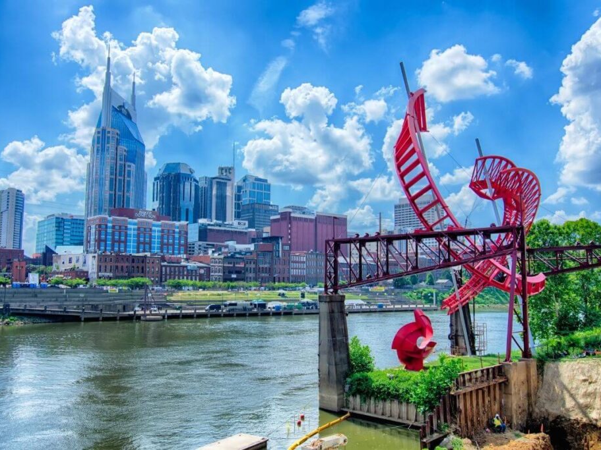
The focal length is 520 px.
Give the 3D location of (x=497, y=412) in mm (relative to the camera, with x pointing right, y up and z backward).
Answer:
(10863, -10358, -28726)

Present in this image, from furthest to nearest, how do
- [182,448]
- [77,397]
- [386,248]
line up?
[77,397] → [386,248] → [182,448]

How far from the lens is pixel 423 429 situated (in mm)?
25229

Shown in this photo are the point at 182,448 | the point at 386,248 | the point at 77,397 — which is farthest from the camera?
the point at 77,397

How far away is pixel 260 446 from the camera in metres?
21.0

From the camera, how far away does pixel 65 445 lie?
29.4m

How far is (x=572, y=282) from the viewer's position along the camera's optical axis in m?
50.4

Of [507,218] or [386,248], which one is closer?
[386,248]

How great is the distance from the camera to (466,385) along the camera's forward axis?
89.7 feet

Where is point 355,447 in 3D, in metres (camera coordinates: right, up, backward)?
(2.87, -11.54, -26.90)

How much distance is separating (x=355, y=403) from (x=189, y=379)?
21330 millimetres

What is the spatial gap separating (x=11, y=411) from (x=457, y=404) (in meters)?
29.9

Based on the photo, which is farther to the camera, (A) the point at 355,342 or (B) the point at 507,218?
(B) the point at 507,218

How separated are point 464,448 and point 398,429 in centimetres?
453

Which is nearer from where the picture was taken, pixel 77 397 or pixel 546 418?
pixel 546 418

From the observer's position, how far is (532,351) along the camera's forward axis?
3481cm

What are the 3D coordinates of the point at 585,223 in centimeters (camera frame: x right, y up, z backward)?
(2923, 20, -5361)

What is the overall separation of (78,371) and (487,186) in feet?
136

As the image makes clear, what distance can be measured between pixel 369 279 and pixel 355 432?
10.0 m

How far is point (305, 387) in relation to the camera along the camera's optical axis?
42.9 metres

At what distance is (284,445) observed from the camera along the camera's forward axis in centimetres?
2833

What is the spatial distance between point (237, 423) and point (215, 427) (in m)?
1.45

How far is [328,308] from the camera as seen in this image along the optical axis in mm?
32929
